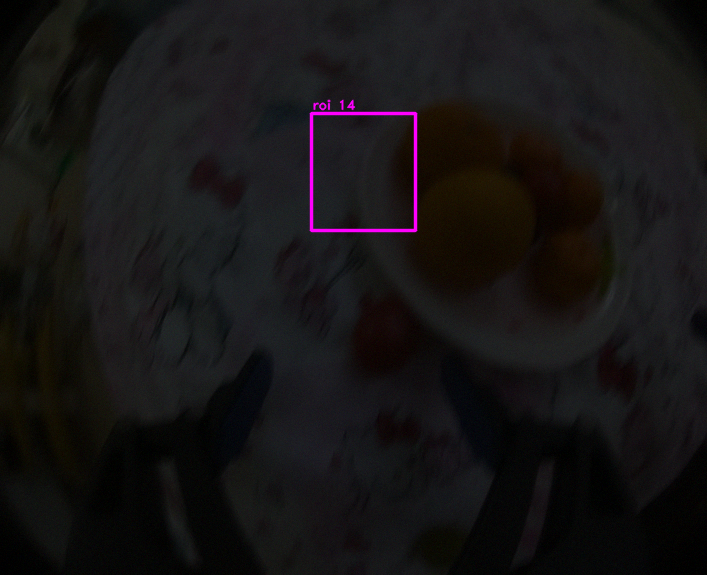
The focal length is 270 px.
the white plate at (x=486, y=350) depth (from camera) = 11.1cm.
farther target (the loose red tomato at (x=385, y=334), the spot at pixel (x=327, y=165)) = The spot at pixel (x=327, y=165).
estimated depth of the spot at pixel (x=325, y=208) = 15.3cm.
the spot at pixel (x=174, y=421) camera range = 6.2cm.
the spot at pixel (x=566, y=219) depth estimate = 13.1cm.
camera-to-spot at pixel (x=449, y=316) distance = 12.2cm.
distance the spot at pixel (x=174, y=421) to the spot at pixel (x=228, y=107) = 22.7cm.
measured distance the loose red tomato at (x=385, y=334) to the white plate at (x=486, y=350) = 4.8cm.
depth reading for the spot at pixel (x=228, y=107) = 17.5cm.
